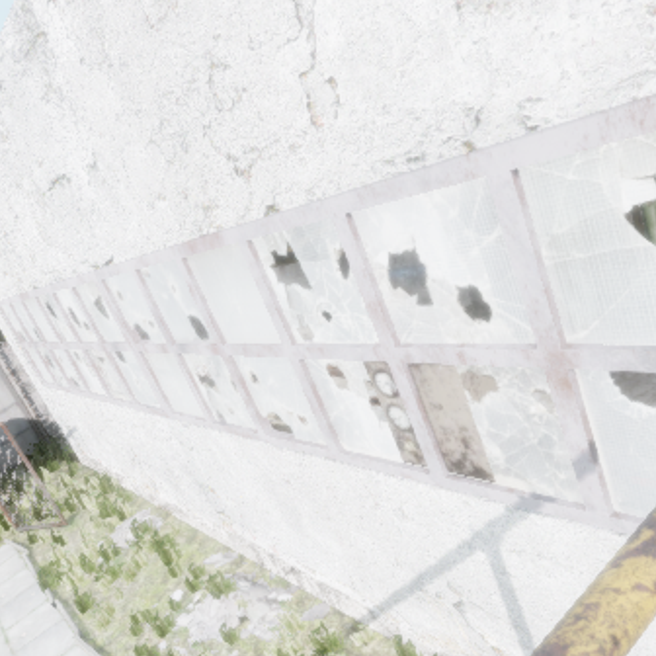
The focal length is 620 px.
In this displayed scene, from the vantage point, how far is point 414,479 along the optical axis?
5.43 meters

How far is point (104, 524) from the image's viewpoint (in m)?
12.3

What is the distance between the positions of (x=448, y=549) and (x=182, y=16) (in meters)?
4.75

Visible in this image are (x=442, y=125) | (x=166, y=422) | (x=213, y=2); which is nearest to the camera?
(x=442, y=125)

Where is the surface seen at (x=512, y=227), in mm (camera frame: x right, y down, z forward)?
(953, -512, 3645)

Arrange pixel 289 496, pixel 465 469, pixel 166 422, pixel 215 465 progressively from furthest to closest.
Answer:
1. pixel 166 422
2. pixel 215 465
3. pixel 289 496
4. pixel 465 469

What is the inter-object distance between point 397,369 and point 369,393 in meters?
3.71

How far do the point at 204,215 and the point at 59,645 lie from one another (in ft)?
26.0

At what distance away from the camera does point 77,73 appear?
20.1ft

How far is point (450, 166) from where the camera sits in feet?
12.3

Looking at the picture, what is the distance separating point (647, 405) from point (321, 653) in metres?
6.14

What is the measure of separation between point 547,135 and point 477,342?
1441mm

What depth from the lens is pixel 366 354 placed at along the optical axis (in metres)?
5.08

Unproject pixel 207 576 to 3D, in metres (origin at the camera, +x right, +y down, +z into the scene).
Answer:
(-1.99, 4.13, 9.76)

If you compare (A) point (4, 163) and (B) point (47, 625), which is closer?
(A) point (4, 163)

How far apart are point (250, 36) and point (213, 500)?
729 centimetres

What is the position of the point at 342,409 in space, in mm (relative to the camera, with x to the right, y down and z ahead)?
(150, 1118, 8416)

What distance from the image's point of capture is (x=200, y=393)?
8.06 metres

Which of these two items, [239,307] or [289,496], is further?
[239,307]

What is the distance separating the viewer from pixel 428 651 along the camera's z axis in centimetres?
677

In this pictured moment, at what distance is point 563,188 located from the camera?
10883 mm

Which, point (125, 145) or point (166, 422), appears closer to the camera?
point (125, 145)

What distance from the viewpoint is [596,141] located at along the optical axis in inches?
124
